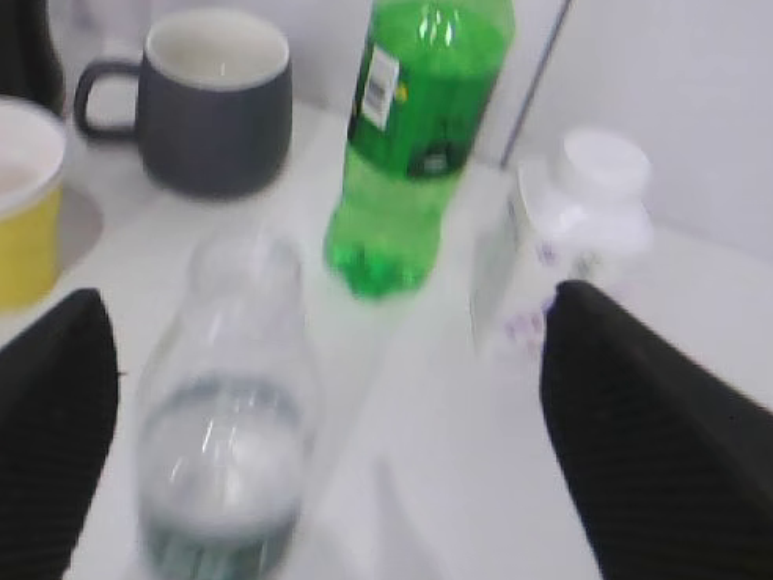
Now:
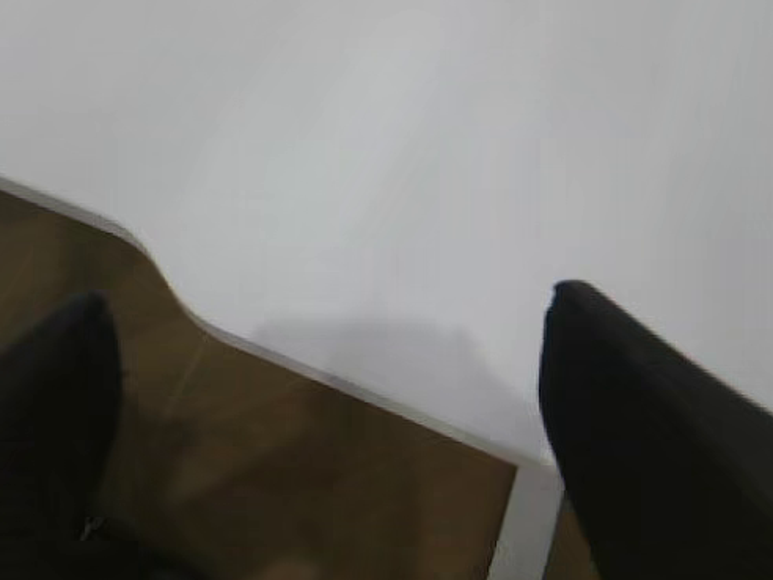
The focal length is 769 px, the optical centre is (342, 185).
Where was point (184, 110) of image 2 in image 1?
out of view
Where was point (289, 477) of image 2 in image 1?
out of view
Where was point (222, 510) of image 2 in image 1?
out of view
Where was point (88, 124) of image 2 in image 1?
out of view
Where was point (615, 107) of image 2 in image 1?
out of view
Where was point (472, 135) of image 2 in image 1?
out of view
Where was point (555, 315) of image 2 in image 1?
on the gripper
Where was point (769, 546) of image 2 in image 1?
on the gripper
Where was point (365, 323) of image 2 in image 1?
out of view
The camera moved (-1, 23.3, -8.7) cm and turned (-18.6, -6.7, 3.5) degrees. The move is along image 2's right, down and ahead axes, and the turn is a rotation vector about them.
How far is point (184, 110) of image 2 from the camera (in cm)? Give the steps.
Match in image 1: out of view, so can't triangulate
Estimated depth: about 33.7 cm
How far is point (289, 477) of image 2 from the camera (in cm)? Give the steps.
Match in image 1: out of view, so can't triangulate
Estimated depth: about 95.4 cm
